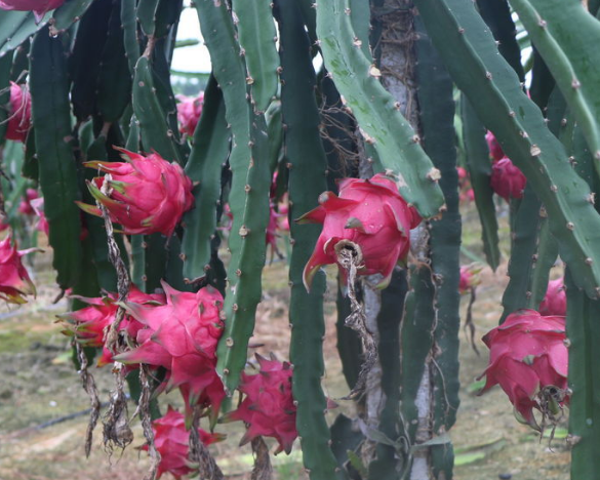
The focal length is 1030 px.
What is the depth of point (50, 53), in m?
1.450
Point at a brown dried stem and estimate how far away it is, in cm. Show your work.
Location: (356, 314)
Edges: (348, 240), (362, 392)
Size in pixels = √((362 - 348)² + (392 - 240)²) = 153 px
Real size ≈ 14.7 cm
Distance = focal length × real size / size in pixels = 1030 × 14.7 / 153 = 99.0 cm
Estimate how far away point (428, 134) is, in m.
1.359
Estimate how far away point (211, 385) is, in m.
1.146
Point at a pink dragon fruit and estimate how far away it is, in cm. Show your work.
Location: (181, 338)
Edges: (164, 282), (194, 403)
Size in pixels = √((194 - 164)² + (403 - 282)²) = 125 px
Real size ≈ 13.2 cm
Distance = focal length × real size / size in pixels = 1030 × 13.2 / 125 = 108.8 cm
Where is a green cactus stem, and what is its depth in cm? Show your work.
Location: (440, 242)
Edges: (420, 21), (448, 476)
Size in pixels = √((448 - 420)² + (476 - 21)²) = 456 px
Real size ≈ 60.7 cm
Distance = focal length × real size / size in pixels = 1030 × 60.7 / 456 = 137.1 cm
